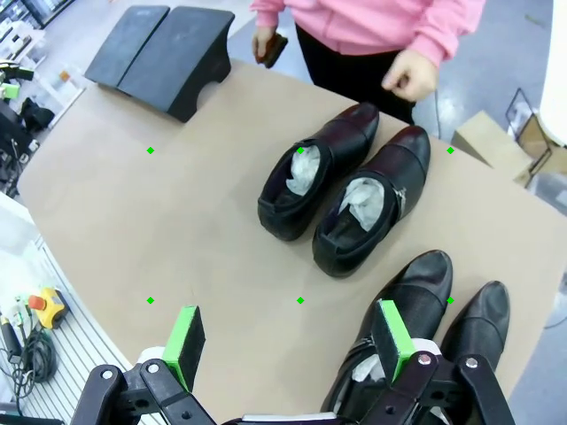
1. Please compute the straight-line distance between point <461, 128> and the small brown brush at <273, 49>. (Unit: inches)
I'd say 37.8 in.
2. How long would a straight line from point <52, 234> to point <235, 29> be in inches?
85.7 in or so.
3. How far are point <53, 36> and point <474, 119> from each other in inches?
199.9 in or so.
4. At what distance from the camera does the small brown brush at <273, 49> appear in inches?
The depth is 25.4 in.
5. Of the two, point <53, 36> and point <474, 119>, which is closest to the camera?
Point <474, 119> is in front.
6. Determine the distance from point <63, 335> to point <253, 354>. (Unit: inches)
About 22.5 in.
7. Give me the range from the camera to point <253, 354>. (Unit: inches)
Depth: 16.6 in.
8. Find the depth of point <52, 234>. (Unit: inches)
It's about 23.4 in away.
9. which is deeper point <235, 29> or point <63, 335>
Point <235, 29>, by depth.
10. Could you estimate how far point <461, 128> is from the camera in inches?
Depth: 47.2 in.
